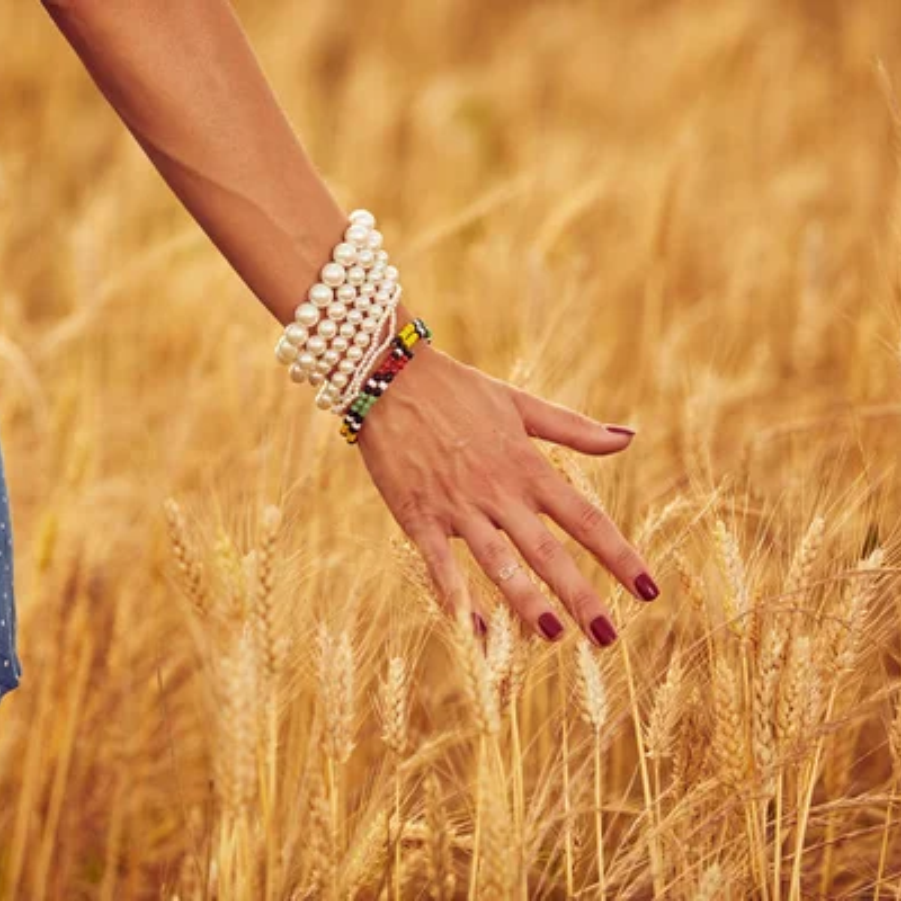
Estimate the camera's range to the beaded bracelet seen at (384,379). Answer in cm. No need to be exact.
109 centimetres.

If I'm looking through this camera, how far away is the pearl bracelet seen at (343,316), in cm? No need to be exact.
110 centimetres.

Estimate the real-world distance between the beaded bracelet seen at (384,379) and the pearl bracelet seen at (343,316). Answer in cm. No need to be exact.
4 centimetres.

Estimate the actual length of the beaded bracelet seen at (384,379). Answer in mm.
66 millimetres.

